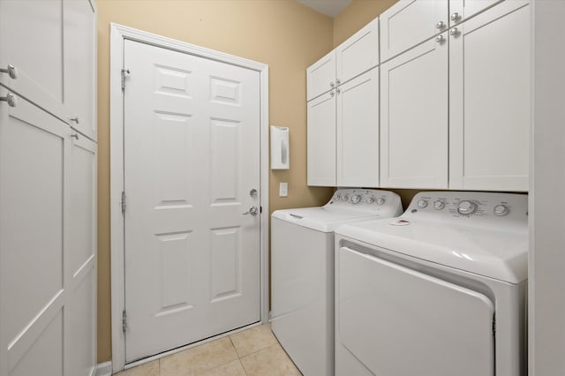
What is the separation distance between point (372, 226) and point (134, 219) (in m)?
1.48

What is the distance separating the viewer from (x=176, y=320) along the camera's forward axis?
169cm

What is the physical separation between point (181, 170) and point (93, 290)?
0.87 m

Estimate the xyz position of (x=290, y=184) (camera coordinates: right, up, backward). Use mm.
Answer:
(76, 36, -2154)

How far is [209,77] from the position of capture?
1.79 metres

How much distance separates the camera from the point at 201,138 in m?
1.76

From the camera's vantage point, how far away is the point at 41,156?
30.4 inches

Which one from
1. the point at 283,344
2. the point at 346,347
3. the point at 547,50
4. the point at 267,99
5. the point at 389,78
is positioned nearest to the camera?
the point at 547,50

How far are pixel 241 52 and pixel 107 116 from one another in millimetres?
1097

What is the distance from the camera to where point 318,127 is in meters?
2.07

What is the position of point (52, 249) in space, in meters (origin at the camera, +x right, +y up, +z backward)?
(-0.81, -0.22, -0.84)

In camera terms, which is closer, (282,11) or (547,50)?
(547,50)

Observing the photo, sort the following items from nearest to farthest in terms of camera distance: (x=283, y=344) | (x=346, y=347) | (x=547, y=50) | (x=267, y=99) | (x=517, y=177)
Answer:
(x=547, y=50) < (x=517, y=177) < (x=346, y=347) < (x=283, y=344) < (x=267, y=99)

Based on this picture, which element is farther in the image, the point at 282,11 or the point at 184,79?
the point at 282,11

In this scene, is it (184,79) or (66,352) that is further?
(184,79)

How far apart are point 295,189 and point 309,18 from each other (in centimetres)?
163

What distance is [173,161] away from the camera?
5.49 ft

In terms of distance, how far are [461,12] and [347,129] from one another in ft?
2.73

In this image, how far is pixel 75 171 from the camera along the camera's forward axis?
1.08 meters

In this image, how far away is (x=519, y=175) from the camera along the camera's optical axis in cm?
92

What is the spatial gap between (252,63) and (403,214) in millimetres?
1627

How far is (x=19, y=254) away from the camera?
0.66 m

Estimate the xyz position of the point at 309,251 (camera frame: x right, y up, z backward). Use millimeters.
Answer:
(159, -374, -1412)
